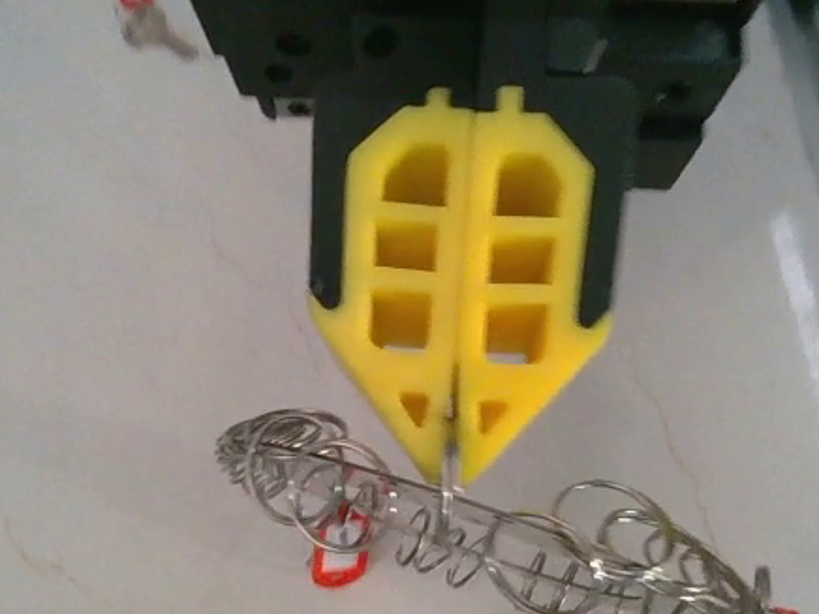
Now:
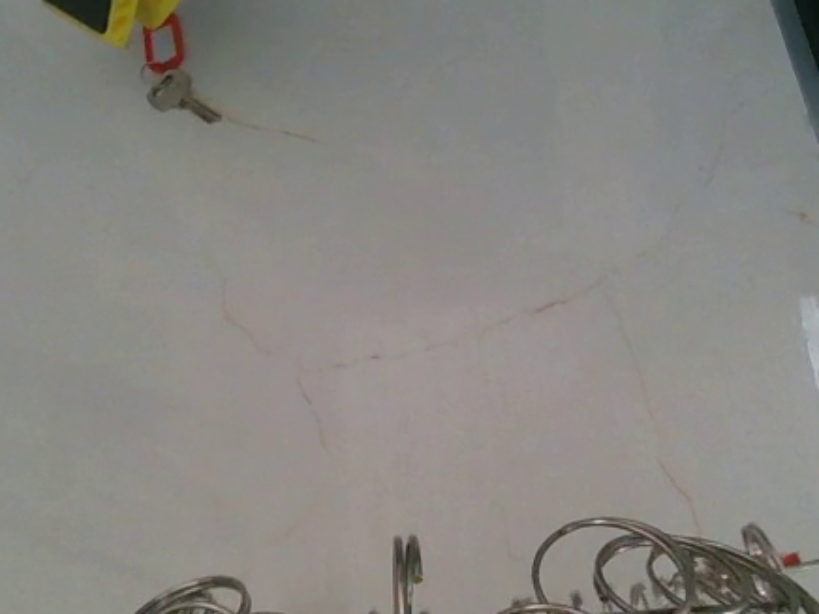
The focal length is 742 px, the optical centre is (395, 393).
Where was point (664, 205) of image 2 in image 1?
hidden
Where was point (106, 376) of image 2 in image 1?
[103, 315]
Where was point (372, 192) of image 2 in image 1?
hidden
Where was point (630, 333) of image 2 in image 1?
hidden
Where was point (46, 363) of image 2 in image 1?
[43, 305]
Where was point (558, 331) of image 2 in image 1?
hidden
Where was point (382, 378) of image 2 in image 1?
hidden
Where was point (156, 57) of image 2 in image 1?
out of view
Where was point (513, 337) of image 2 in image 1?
hidden
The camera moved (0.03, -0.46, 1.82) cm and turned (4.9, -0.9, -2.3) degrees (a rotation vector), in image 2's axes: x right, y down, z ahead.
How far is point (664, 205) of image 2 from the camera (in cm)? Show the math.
Same point in image 1: hidden, so can't triangulate
Estimated depth ≈ 30.7 cm
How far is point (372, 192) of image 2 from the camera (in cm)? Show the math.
Same point in image 1: hidden, so can't triangulate
Estimated depth ≈ 34.8 cm
